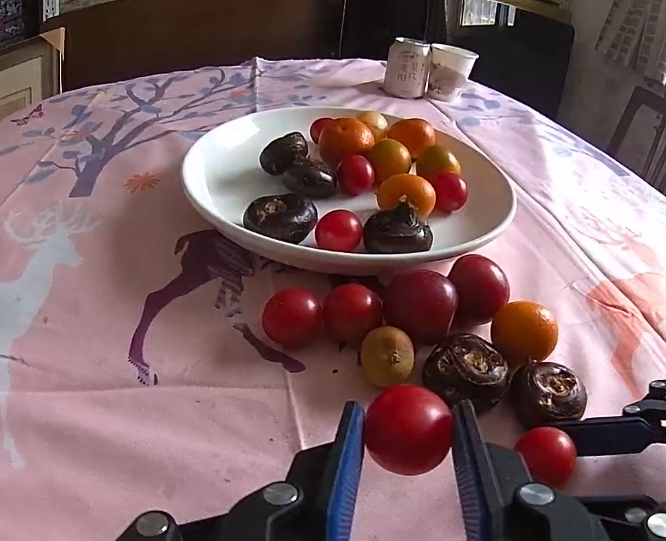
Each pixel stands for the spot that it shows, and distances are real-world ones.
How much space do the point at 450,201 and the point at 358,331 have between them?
154 millimetres

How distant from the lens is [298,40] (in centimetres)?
119.2

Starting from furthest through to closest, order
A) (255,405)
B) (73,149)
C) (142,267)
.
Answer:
(73,149)
(142,267)
(255,405)

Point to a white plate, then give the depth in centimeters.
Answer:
[220, 181], 31.9 centimeters

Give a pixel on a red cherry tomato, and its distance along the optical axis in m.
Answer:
(408, 429), 0.111 m

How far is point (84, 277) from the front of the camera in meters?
0.247

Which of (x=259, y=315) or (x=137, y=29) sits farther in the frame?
(x=137, y=29)

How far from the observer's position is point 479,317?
223 millimetres

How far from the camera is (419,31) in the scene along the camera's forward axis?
120.4cm

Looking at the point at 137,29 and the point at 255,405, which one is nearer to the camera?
the point at 255,405

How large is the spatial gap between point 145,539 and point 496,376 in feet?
0.544

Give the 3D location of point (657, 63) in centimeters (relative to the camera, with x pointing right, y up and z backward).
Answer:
(107.4, 77.5, -102.4)

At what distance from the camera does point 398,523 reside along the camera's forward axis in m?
0.143

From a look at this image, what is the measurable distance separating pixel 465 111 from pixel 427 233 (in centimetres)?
39.2

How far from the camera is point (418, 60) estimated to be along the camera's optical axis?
56.6 centimetres

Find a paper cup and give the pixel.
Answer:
(453,71)

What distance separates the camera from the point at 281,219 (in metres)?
0.258

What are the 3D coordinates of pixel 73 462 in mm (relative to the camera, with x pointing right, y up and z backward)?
(-122, -80, -150)

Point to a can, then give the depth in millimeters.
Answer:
(408, 67), 573 millimeters

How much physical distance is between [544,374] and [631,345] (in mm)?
98

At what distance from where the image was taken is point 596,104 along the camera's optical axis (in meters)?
1.398
